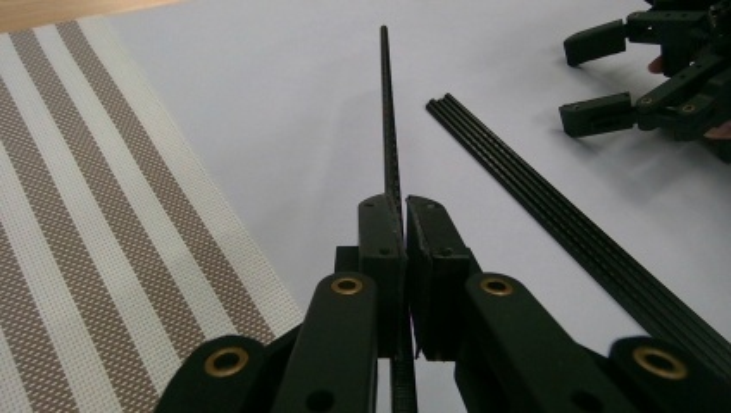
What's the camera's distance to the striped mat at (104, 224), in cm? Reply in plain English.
In camera coordinates, the striped mat at (104, 224) has a depth of 16.6 cm.
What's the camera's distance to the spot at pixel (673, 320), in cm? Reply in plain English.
In camera coordinates, the spot at pixel (673, 320) has a depth of 19.4 cm.
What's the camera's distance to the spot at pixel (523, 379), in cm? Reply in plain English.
In camera coordinates, the spot at pixel (523, 379) has a depth of 5.1 cm.
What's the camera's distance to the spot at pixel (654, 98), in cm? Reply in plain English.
In camera coordinates, the spot at pixel (654, 98) has a depth of 21.7 cm.
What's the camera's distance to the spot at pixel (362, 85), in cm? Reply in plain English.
In camera coordinates, the spot at pixel (362, 85) has a depth of 24.5 cm.
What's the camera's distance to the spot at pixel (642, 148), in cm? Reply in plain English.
In camera coordinates, the spot at pixel (642, 148) has a depth of 27.0 cm.
